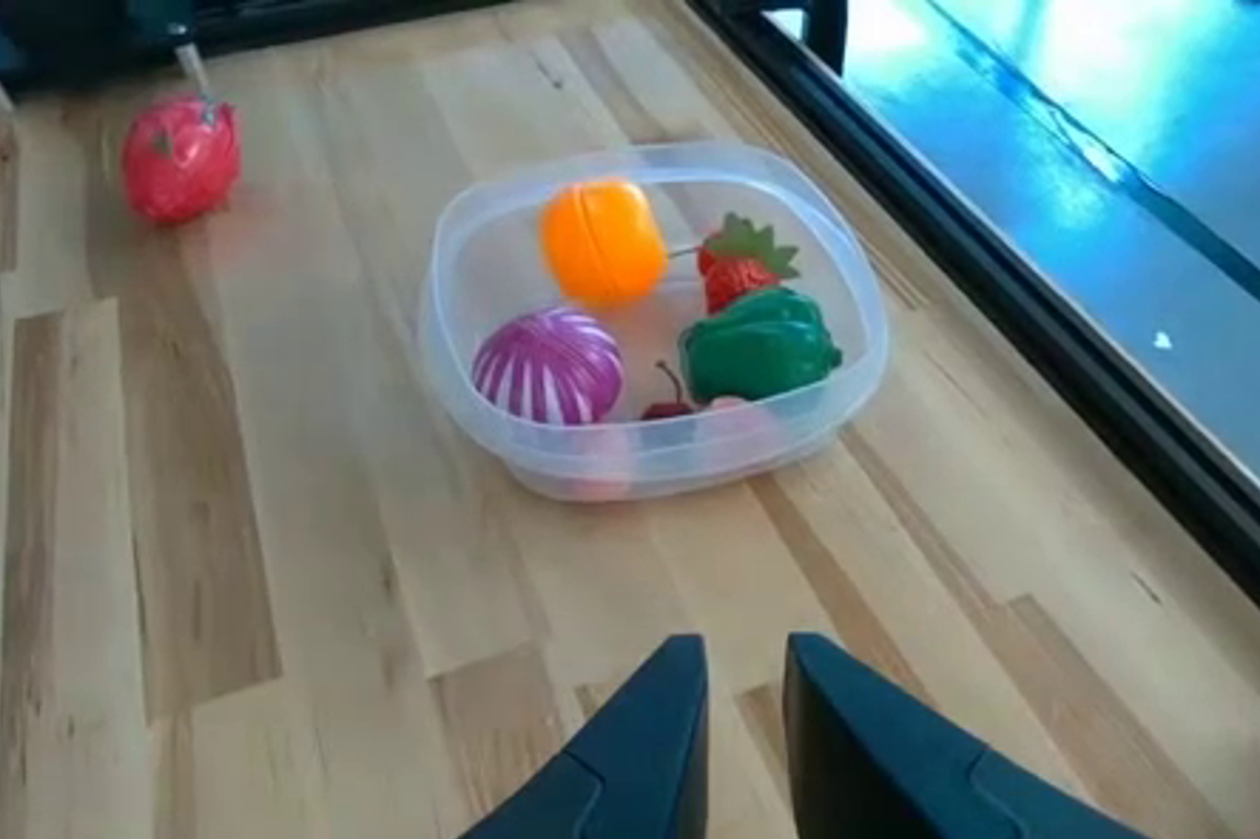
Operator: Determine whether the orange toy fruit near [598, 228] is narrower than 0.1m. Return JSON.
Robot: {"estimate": true}
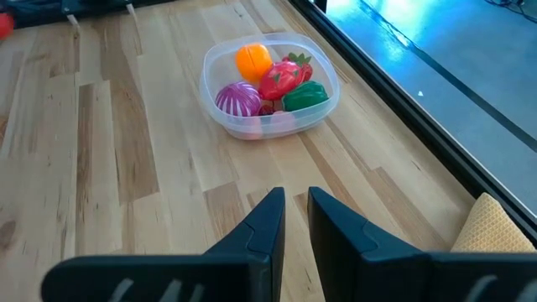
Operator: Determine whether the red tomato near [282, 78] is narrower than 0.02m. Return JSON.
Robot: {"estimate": false}
